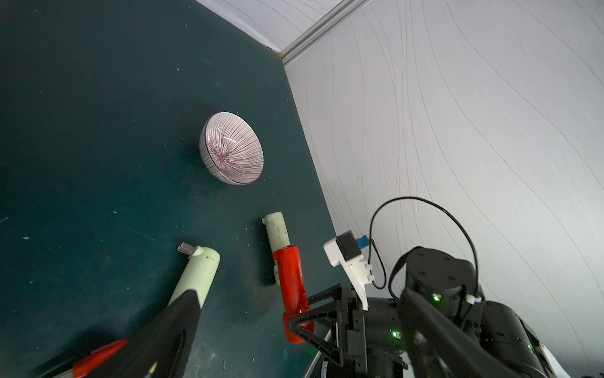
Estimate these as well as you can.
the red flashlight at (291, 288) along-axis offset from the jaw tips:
0.151 m
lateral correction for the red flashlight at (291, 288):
left
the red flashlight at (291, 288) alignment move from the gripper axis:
left: 0.010 m / down: 0.185 m
